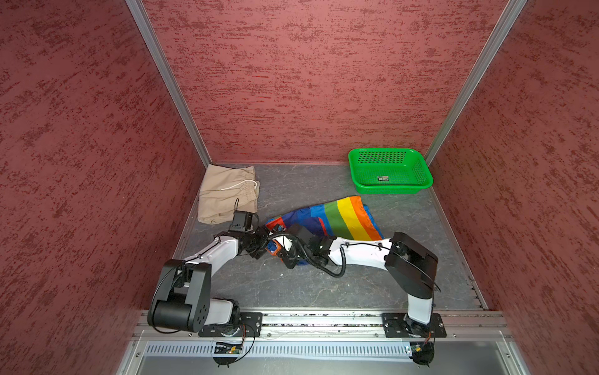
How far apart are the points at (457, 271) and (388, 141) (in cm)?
64.9
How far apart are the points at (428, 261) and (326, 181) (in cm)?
71.2
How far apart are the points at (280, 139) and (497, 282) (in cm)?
105.1
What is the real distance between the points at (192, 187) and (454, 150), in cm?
126.7
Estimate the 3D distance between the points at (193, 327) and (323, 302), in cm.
49.0
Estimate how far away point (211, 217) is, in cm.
99.8
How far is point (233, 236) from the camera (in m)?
0.660
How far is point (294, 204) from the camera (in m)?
1.075
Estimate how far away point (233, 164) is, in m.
1.239
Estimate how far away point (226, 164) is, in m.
1.239
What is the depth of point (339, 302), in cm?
80.4
